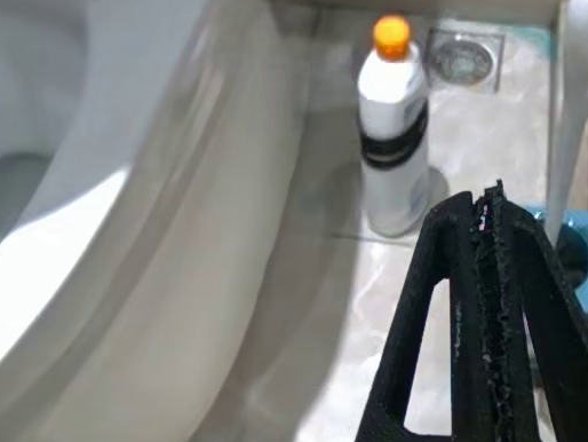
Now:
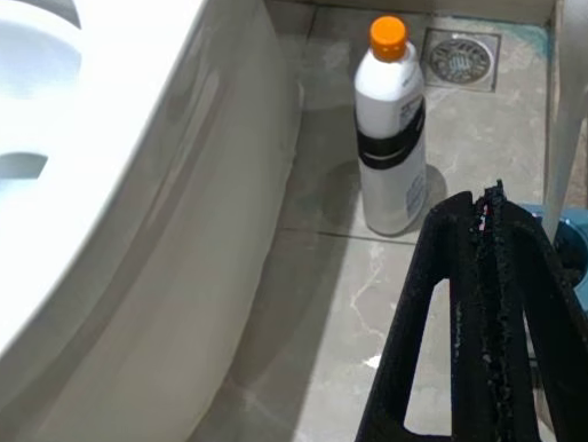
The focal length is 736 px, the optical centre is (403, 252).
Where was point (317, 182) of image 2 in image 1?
[319, 183]
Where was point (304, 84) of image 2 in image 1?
[307, 84]
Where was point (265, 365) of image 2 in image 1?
[267, 366]
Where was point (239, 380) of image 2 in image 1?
[241, 381]
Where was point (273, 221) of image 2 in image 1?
[276, 222]
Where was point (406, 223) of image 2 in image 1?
[408, 224]
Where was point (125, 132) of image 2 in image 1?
[129, 133]
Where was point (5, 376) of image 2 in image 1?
[9, 376]
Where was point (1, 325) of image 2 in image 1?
[5, 326]
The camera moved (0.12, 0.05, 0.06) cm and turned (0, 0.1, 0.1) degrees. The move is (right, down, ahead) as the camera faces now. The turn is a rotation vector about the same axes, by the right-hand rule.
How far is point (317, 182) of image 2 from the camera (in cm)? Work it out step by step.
Match in image 1: (319, 183)
Lens distortion: small
With the camera's turn undone = (319, 183) rotated by (0, -0.1, -0.1) degrees = (318, 183)
Disparity in x = 318 - 317 = 1 px, too small to triangulate
Depth ≈ 86.8 cm
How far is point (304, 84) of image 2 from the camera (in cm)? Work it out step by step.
Match in image 1: (307, 84)
Lens distortion: small
With the camera's turn undone = (307, 84) rotated by (0, -0.1, -0.1) degrees = (305, 84)
Disparity in x = 305 - 304 = 1 px, too small to triangulate
Depth ≈ 94.4 cm
